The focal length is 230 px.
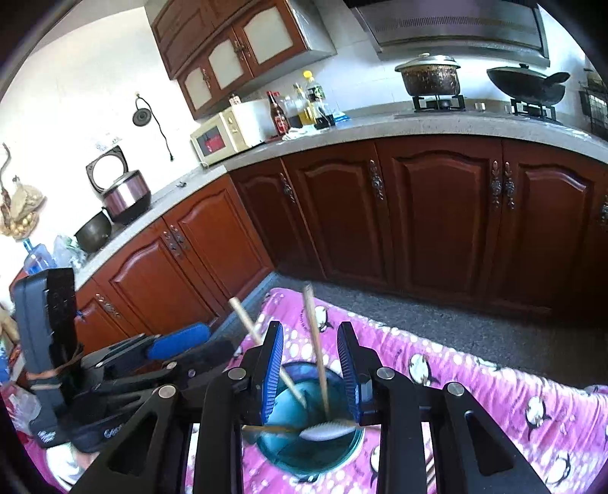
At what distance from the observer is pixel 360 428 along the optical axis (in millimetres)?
183

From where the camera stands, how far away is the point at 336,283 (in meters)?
1.258

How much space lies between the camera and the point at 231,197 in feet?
3.793

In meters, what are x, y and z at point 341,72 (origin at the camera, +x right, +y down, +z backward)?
(0.185, -1.059, -0.912)

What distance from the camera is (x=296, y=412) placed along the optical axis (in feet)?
0.805

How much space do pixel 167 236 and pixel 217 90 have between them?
972mm

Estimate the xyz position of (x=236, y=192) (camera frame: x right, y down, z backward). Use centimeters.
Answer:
(-37.2, -41.9, -117.1)

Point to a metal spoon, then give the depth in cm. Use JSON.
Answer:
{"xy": [328, 431], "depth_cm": 18.3}

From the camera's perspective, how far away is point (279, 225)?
3.850 feet

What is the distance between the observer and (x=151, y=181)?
1.205m

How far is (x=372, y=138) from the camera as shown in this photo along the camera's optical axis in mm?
622

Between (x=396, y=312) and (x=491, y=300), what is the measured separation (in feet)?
1.487

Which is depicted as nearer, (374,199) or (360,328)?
(360,328)

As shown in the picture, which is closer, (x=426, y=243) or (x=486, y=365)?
(x=486, y=365)

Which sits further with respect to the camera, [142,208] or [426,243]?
[142,208]

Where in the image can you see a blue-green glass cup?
[304,452]

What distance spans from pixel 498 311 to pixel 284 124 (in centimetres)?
133.9

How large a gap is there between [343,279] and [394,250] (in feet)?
1.186

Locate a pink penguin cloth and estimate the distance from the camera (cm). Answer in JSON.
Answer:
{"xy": [475, 380], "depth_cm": 21.7}

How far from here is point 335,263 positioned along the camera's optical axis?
1.138 meters
